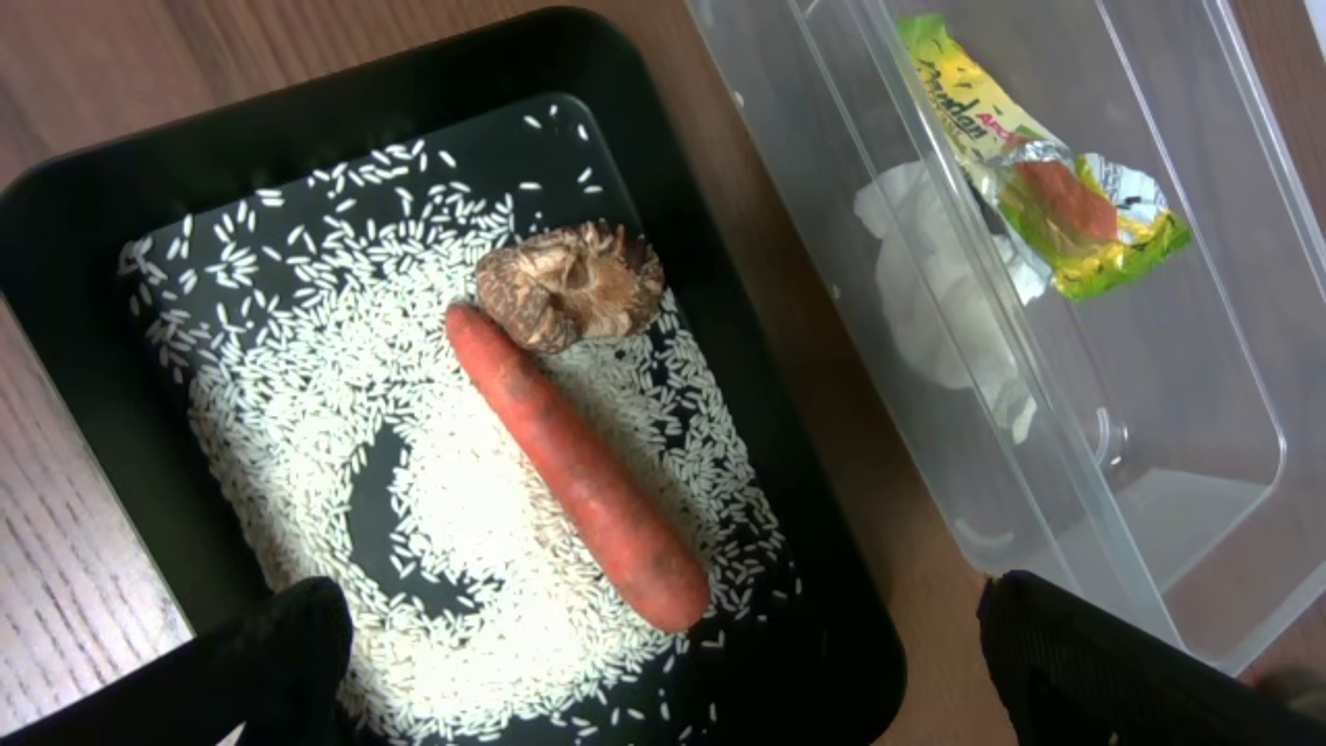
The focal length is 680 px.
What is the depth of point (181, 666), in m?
0.067
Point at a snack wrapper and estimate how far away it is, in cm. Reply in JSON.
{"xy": [1080, 204], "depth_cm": 23.0}
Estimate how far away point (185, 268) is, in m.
0.212
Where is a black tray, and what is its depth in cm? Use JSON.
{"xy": [104, 195], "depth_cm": 18.8}
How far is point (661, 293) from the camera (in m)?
0.242
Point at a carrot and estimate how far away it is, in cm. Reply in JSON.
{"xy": [651, 566], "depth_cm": 22.4}
